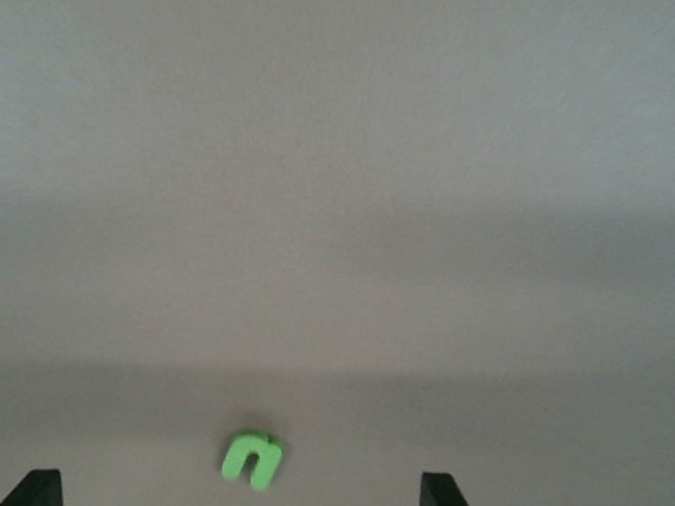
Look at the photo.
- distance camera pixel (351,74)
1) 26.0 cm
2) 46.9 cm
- 1) 26.0 cm
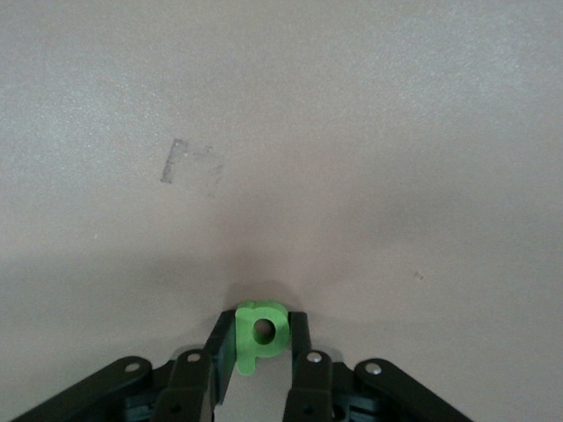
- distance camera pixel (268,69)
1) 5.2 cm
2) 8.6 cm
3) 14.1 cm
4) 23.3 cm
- 3) 14.1 cm
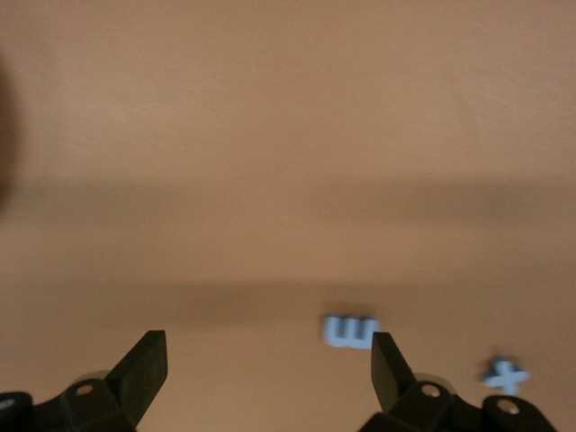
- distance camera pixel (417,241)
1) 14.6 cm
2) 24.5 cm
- 2) 24.5 cm
